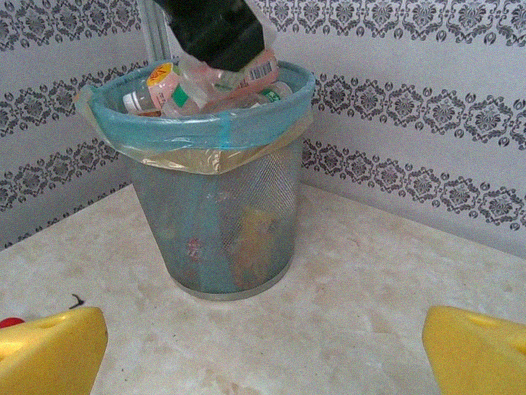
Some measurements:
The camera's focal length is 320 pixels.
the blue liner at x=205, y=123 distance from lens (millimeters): 288
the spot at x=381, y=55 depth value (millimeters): 512
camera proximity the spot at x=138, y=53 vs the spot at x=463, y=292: spot at x=463, y=292
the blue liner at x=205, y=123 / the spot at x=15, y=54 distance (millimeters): 509
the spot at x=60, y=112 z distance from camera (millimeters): 651
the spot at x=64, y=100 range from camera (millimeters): 650
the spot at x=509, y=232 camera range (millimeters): 525
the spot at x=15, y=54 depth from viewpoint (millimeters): 563
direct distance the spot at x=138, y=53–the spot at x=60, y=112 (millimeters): 223
